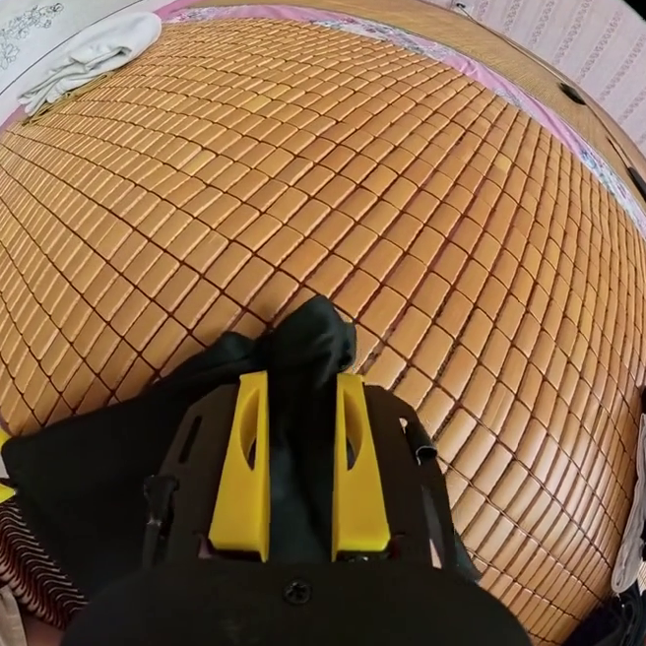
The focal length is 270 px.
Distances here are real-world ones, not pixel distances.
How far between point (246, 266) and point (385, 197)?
12.5 cm

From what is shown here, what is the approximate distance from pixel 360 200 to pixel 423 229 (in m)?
0.054

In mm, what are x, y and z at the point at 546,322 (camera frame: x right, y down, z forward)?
(189, -9, 193)

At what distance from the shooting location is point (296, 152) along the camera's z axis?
0.753 feet

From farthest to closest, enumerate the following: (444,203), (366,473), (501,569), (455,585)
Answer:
(444,203) > (501,569) > (366,473) > (455,585)

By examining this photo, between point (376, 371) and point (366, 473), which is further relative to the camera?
point (376, 371)

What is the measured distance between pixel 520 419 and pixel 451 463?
0.219ft

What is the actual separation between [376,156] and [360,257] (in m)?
0.115

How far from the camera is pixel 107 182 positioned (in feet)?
0.691

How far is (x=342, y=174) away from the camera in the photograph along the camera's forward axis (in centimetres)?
22.1

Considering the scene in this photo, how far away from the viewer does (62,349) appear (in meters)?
0.156

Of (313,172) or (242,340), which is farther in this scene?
(313,172)

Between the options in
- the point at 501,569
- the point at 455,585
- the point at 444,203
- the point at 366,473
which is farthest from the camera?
the point at 444,203

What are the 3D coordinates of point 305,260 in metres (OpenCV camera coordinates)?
(-0.012, -0.044, 0.191)

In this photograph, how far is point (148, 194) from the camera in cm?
20.6

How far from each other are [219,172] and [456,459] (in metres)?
0.290

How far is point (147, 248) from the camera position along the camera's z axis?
0.188 m

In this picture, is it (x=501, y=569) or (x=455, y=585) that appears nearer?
(x=455, y=585)

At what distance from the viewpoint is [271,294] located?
18.1cm

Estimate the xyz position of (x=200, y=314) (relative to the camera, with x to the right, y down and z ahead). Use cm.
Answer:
(-8.1, -0.8, 17.3)

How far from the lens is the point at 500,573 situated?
0.419ft

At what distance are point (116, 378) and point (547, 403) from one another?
322mm

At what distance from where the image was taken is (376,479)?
67mm
